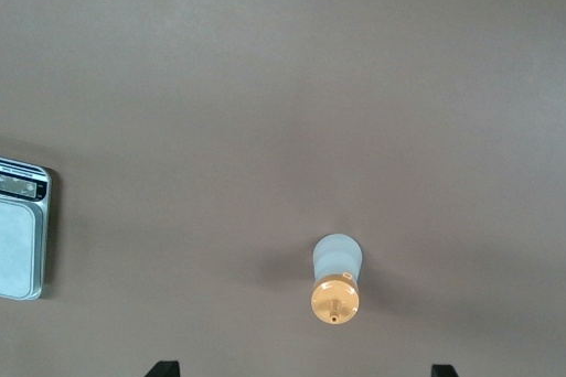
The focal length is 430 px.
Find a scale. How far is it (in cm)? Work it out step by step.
Location: (14, 185)
Edges: (15, 161), (15, 299)
Span in the image = 299 − 161 = 138 px
Actual span ≈ 19.8 cm
Distance = focal length × actual span ÷ span in the image = 430 × 19.8 ÷ 138 = 61.7 cm
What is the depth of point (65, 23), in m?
0.551
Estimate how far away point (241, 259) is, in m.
0.629
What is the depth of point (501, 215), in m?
0.608
